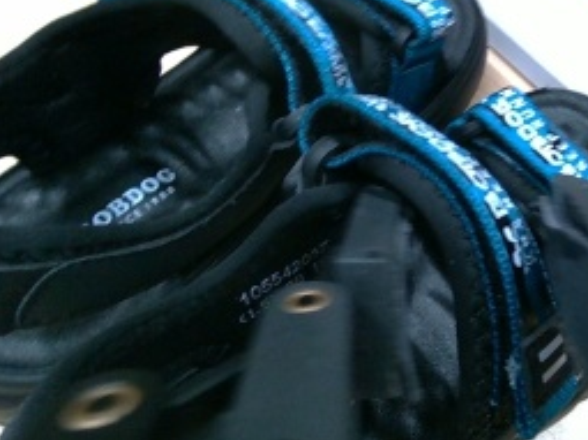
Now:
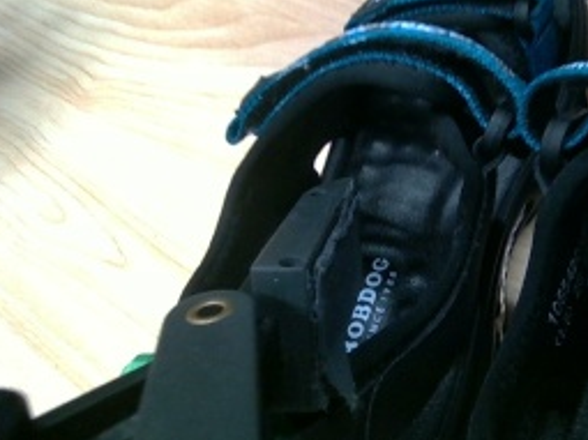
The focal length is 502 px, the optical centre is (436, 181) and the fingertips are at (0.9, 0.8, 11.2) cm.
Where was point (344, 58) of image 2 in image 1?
out of view
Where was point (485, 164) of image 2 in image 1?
[277, 142]
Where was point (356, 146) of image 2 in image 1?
[217, 64]
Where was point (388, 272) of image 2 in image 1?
[167, 186]
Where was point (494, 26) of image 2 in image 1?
[377, 35]
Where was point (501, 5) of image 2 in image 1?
[390, 21]
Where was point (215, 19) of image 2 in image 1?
out of view
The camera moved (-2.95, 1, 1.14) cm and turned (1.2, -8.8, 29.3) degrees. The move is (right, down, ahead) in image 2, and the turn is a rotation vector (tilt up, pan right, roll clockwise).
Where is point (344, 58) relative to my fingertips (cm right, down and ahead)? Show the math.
Same point in image 1: out of view, so can't triangulate
Depth by eye ≈ 10.2 cm
Right of the camera = (x − centre x) × depth ÷ focal length = (344 − 436) × 10.2 ÷ 502 = -1.9 cm
Down from the camera = (y − centre y) × depth ÷ focal length = (58 − 181) × 10.2 ÷ 502 = -2.5 cm
From the fingertips = (right, down, depth) − fingertips = (-1.9, -2.5, 10.2) − (0.9, 0.8, 11.2) = (-2.8, -3.3, -1.0) cm
Would the fingertips close on that exact spot? no
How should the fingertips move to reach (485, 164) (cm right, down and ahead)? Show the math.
Same point in image 1: (277, 142)
Lens distortion: small
With the camera's turn undone = (277, 142) rotated by (-1.2, 8.8, -29.3) degrees = (359, 214)
Parallax in x = 359 − 485 = -126 px
Pixels from centre = 359 − 436 = -77 px
Depth = (focal length × move right − pixels from centre × move ahead) ÷ parallax = (502 × (-2.95) − (-77) × 1.14) ÷ (-126) = (-1480.9 − (-87.78)) ÷ (-126) = -1393.12 ÷ (-126) = 11.1 cm
Right of the camera = (x − centre x) × depth ÷ focal length = (485 − 436) × 11.1 ÷ 502 = 1.1 cm
Down from the camera = (y − centre y) × depth ÷ focal length = (164 − 181) × 11.1 ÷ 502 = -0.4 cm
From the fingertips = (right, down, depth) − fingertips = (1.1, -0.4, 11.1) − (0.9, 0.8, 11.2) = (0.2, -1.2, -0.1) cm
Would the fingertips close on that exact spot? maybe
